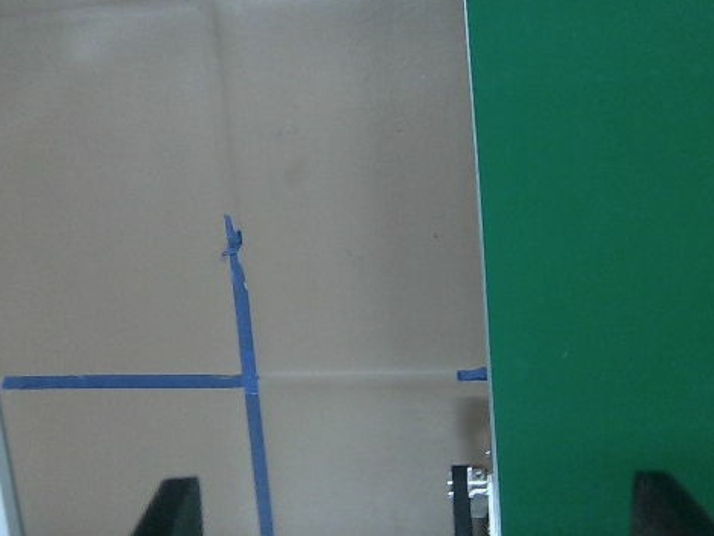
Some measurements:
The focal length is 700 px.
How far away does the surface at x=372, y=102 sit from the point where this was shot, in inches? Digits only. 16
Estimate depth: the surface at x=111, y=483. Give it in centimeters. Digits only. 52
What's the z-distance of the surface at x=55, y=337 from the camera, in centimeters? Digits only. 50
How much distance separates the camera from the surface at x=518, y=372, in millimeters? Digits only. 367
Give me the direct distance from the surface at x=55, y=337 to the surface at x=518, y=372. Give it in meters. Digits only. 0.32
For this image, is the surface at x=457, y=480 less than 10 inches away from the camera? No.
